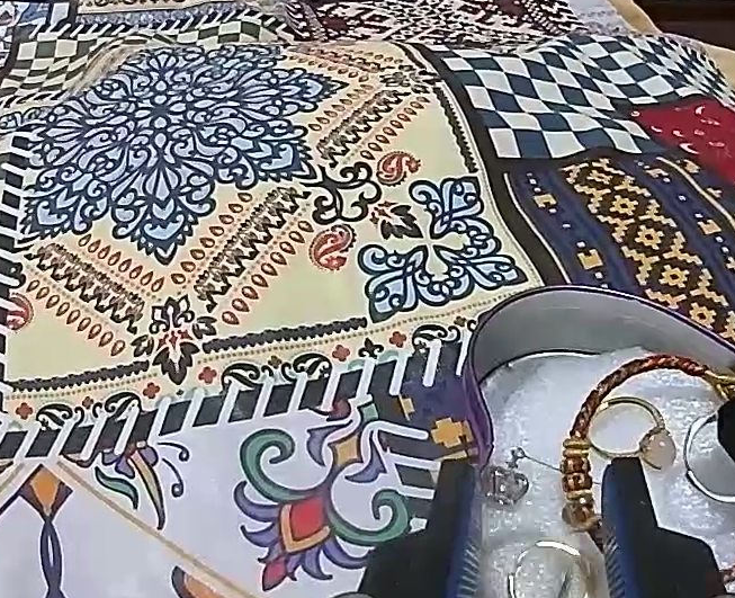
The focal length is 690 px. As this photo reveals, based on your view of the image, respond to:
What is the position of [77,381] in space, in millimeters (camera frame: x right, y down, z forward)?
(-88, 23, 192)

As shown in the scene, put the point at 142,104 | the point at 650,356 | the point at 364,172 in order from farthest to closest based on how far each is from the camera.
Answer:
the point at 142,104
the point at 364,172
the point at 650,356

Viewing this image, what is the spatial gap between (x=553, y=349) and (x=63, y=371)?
5.62 inches

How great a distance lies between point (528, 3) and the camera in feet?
1.789

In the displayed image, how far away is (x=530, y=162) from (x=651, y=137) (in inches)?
2.88

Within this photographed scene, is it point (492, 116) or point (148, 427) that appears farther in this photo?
point (492, 116)

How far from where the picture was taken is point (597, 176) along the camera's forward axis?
0.253 m

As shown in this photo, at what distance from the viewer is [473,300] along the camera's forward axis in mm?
216

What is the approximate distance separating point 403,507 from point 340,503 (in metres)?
0.017

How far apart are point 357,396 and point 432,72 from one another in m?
0.156

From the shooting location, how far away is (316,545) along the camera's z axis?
0.560 feet

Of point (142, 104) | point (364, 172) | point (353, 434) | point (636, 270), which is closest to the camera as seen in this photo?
point (353, 434)

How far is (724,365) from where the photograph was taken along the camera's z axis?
0.527 ft

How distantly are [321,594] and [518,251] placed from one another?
0.129 metres

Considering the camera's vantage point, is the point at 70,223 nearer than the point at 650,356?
No

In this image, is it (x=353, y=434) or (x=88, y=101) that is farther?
(x=88, y=101)

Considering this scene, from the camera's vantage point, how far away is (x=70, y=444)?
181mm

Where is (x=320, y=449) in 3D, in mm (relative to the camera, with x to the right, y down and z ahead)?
(-14, 41, 188)

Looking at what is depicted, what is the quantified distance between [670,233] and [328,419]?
0.135m

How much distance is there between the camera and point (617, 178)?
25.1 cm

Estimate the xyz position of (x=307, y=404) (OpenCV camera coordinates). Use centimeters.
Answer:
(-1.8, 3.0, 19.6)

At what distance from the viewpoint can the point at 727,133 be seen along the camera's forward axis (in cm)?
29.5

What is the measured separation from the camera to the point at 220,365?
197mm
